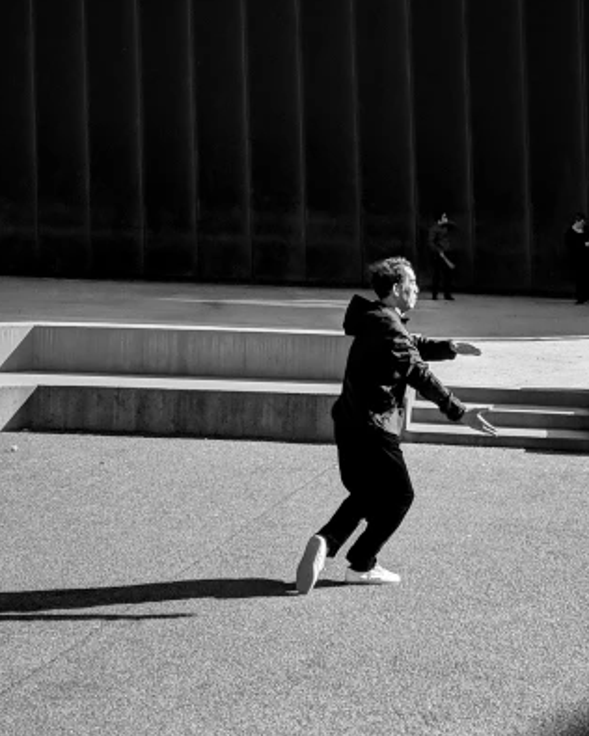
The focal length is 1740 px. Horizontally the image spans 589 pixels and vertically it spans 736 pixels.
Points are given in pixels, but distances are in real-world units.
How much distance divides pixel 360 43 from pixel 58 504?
17650 millimetres

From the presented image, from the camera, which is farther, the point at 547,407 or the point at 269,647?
the point at 547,407

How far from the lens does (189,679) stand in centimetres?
746

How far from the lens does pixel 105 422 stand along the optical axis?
14.9 m

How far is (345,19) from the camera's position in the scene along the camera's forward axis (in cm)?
2790

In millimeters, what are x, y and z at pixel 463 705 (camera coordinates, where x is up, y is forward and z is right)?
(-1379, 7116, 689)

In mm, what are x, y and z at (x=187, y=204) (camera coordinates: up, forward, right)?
(2738, 29016, -1790)

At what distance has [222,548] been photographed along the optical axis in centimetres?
1015

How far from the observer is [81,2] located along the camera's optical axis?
96.0 ft

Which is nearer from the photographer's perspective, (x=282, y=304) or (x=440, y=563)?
(x=440, y=563)

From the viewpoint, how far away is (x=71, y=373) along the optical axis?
16.3 m

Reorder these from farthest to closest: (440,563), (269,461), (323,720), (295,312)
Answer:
1. (295,312)
2. (269,461)
3. (440,563)
4. (323,720)

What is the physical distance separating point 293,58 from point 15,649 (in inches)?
840

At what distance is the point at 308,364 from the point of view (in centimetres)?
1603

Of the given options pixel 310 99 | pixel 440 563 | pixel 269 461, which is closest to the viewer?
pixel 440 563

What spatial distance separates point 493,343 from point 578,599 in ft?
34.4

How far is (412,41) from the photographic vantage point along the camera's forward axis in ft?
90.5

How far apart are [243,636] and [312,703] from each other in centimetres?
110

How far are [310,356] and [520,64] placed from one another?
12.3 meters

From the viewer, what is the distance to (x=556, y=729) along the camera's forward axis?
683 centimetres

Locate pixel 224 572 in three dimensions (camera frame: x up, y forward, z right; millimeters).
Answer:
(-1126, 9509, -383)

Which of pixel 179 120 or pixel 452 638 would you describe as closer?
pixel 452 638

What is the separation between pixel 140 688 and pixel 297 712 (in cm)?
73
